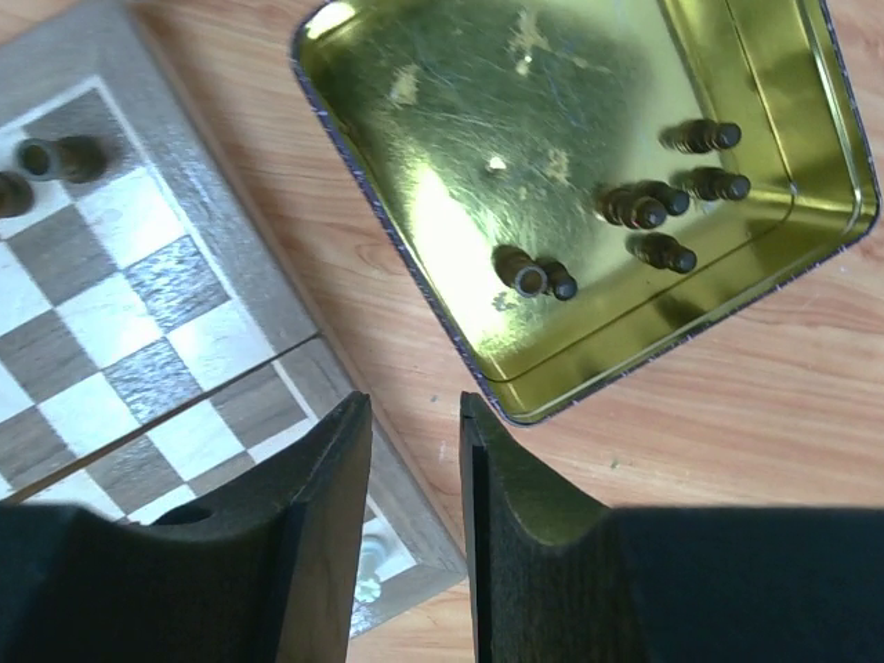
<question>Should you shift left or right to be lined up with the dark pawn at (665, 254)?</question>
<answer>Right.</answer>
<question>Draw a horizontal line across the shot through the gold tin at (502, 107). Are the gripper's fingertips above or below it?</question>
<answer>Below.</answer>
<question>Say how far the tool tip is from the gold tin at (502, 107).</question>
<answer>About 6.1 inches.</answer>
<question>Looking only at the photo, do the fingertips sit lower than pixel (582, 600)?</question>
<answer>No.</answer>
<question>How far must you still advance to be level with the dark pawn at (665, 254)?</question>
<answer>About 4.3 inches.</answer>
